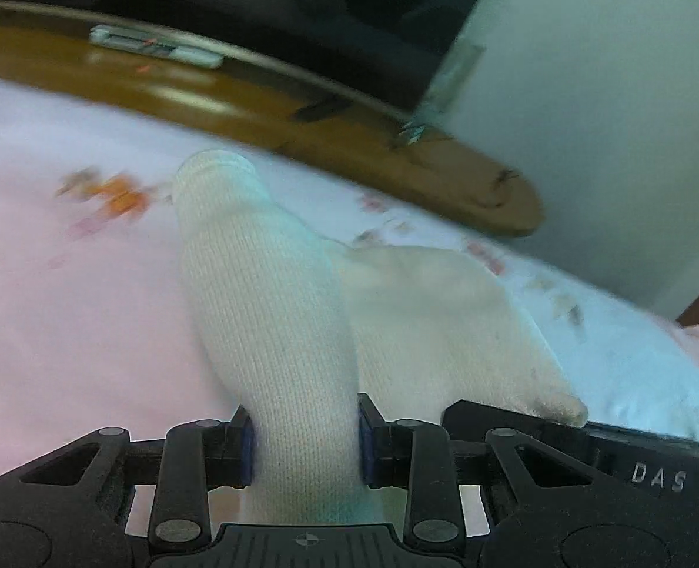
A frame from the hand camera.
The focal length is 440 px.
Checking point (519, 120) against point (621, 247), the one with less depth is point (519, 120).
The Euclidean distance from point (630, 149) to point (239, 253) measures 150.0 centimetres.
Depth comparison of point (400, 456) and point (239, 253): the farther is point (239, 253).
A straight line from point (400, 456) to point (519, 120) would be 125.4 centimetres long.
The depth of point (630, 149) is 119.6 centimetres.
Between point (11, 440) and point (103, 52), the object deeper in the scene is point (103, 52).
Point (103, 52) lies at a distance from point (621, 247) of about 173.3 centimetres.
